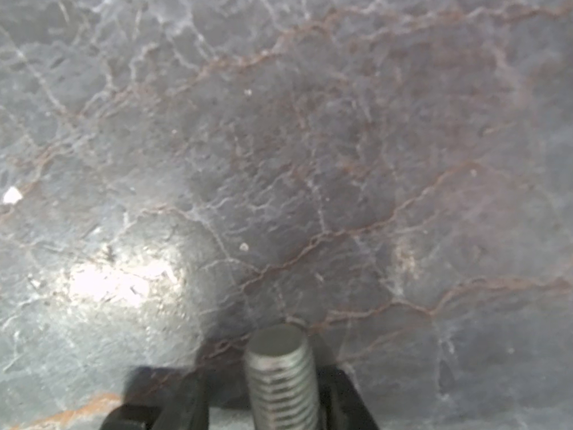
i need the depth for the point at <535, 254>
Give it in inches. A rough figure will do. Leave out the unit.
3

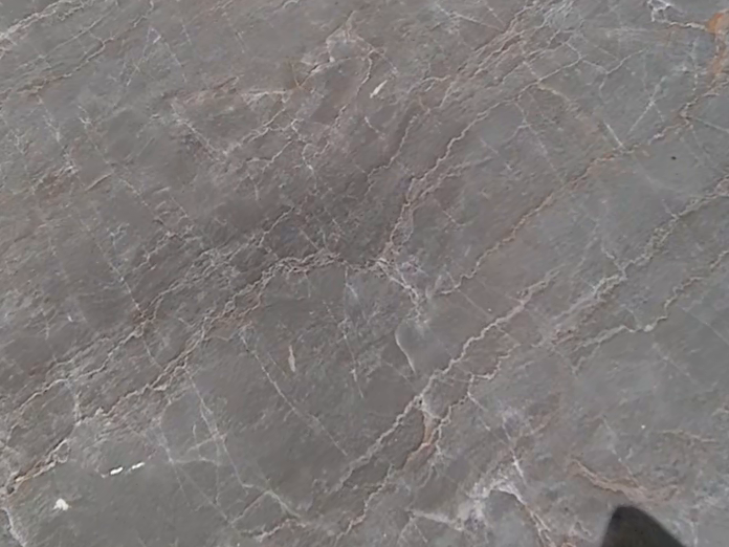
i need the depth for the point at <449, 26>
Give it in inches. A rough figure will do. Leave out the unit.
11

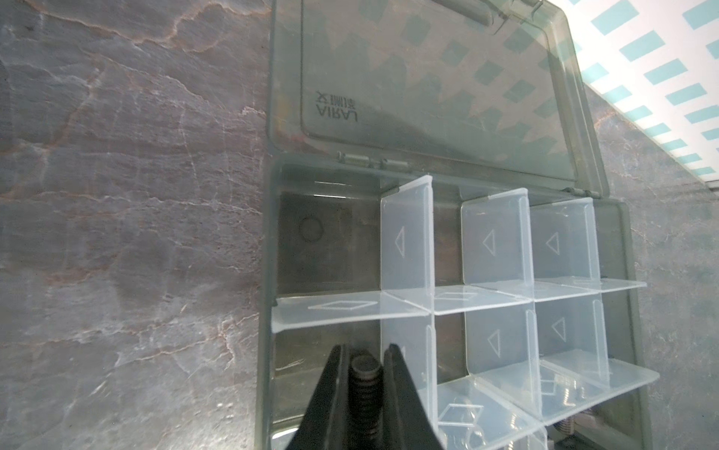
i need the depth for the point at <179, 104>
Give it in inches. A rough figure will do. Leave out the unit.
5

